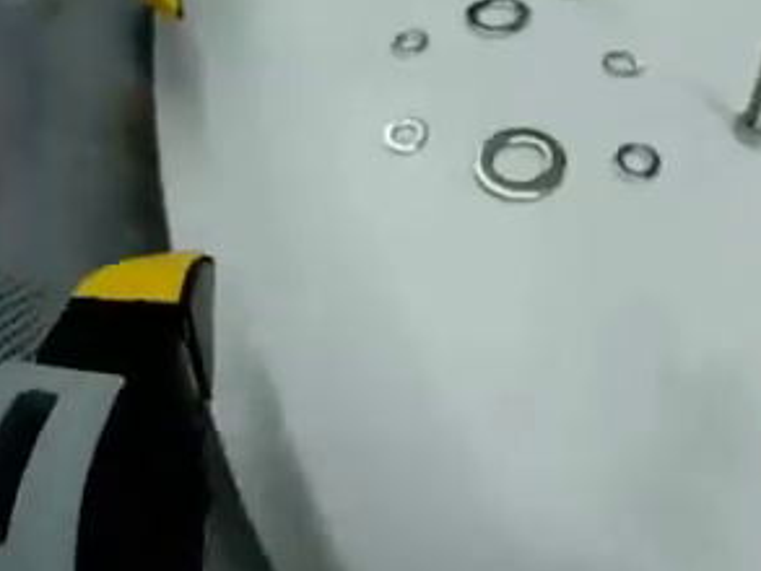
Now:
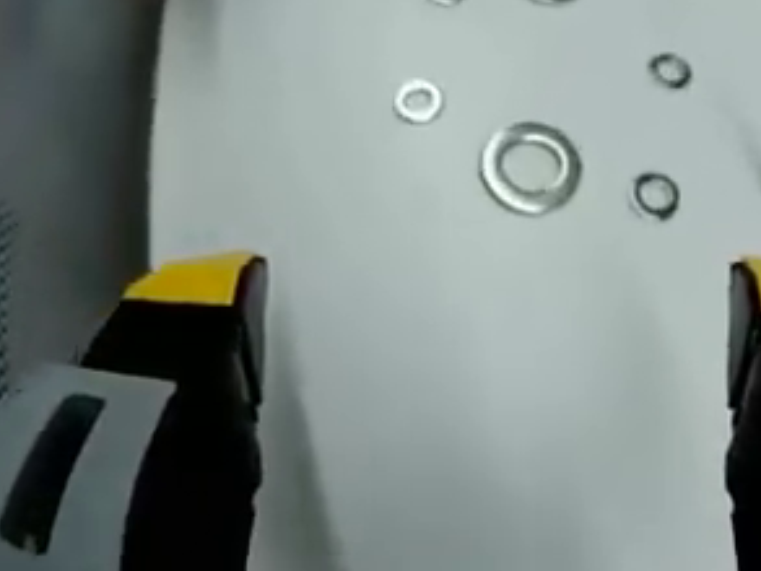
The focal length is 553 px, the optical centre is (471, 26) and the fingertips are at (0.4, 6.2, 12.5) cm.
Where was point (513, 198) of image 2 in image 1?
[508, 190]
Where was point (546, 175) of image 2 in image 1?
[534, 166]
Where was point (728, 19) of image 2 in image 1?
[664, 11]
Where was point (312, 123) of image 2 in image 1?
[311, 170]
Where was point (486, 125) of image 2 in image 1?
[471, 140]
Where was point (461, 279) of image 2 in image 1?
[477, 267]
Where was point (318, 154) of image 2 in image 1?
[321, 194]
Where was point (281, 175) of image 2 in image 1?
[290, 218]
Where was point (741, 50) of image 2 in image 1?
[682, 30]
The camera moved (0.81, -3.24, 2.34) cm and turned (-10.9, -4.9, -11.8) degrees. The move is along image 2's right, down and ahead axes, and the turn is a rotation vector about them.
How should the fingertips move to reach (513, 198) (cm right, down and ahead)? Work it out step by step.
Same point in image 1: (508, 190)
Lens distortion: small
Corrected for the turn = (508, 190) rotated by (10.9, 4.9, 11.8) degrees = (531, 90)
Parallax in y = 90 − 198 = -108 px
Pixels from centre = 90 − 26 = 64 px
Depth = (focal length × move down − pixels from centre × move ahead) / parallax = (553 × (-3.24) − 64 × 2.34) / (-108) = (-1791.72 − 149.76) / (-108) = -1941.48 / (-108) = 18.0 cm
Right of the camera ≈ 1.4 cm
Down from the camera ≈ 5.8 cm
Offset = (right, down, depth) − fingertips = (1.4, 5.8, 18.0) − (0.4, 6.2, 12.5) = (1.0, -0.4, 5.5) cm
Is that point where the fingertips would close? no
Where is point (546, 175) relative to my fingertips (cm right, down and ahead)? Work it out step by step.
Same point in image 1: (534, 166)
Lens distortion: small
Corrected for the turn = (534, 166) rotated by (10.9, 4.9, 11.8) degrees = (561, 74)
Parallax in y = 74 − 175 = -101 px
Pixels from centre = 74 − 26 = 48 px
Depth = (focal length × move down − pixels from centre × move ahead) / parallax = (553 × (-3.24) − 48 × 2.34) / (-101) = (-1791.72 − 112.32) / (-101) = -1904.04 / (-101) = 18.9 cm
Right of the camera ≈ 2.7 cm
Down from the camera ≈ 5.2 cm
Offset = (right, down, depth) − fingertips = (2.7, 5.2, 18.9) − (0.4, 6.2, 12.5) = (2.3, -1.0, 6.4) cm
Is that point where the fingertips would close? no
